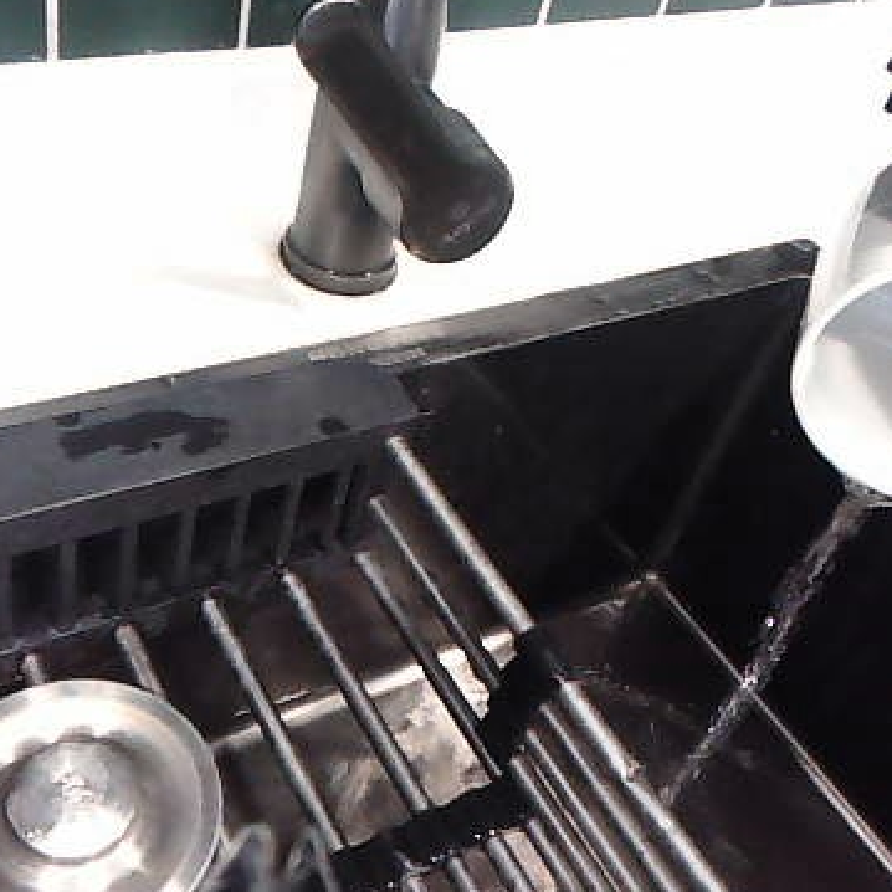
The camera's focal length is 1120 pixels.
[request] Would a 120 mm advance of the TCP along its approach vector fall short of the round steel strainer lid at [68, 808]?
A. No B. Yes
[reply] B
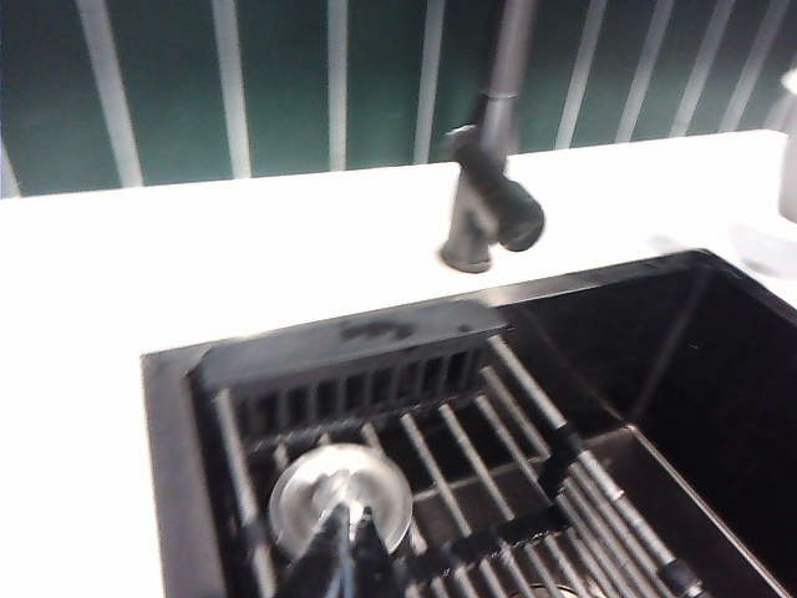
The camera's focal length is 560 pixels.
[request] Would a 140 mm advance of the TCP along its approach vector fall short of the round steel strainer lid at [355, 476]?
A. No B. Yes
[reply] B
